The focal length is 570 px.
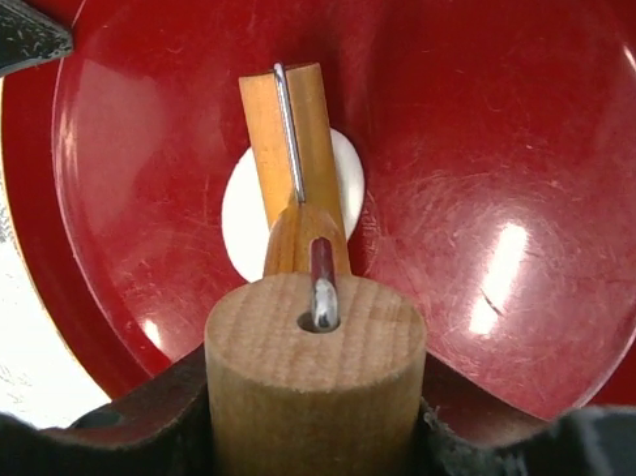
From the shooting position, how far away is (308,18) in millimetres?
222

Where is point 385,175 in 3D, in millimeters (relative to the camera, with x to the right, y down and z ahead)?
(28, -25, 231)

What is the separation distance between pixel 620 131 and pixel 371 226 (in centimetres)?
9.9

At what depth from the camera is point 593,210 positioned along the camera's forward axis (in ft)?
0.680

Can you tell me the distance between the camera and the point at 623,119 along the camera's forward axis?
0.194m

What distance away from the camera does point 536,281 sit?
0.734 feet

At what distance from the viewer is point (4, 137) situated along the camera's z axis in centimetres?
26.9

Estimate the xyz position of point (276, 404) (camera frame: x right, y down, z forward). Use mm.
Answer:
(-5, 22, 73)

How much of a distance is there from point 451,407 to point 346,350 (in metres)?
0.017

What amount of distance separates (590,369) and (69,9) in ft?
0.885

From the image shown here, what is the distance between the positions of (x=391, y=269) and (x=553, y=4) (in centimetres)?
11.7

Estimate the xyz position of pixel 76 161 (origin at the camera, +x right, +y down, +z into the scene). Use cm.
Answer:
(-12.4, -4.0, 29.0)

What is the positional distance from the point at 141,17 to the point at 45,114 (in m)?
0.074

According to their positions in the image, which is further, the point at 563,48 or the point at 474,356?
the point at 474,356

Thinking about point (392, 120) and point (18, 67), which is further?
point (18, 67)

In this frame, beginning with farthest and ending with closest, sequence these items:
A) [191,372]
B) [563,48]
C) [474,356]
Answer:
1. [474,356]
2. [563,48]
3. [191,372]

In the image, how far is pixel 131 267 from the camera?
0.988 ft

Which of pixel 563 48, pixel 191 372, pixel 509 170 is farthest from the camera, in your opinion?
pixel 509 170

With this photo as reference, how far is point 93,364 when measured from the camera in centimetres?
30.7

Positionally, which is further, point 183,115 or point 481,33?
point 183,115

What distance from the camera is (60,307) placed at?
0.302 meters

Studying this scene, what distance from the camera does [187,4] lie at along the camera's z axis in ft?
0.780

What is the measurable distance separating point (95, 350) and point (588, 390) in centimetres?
24.8
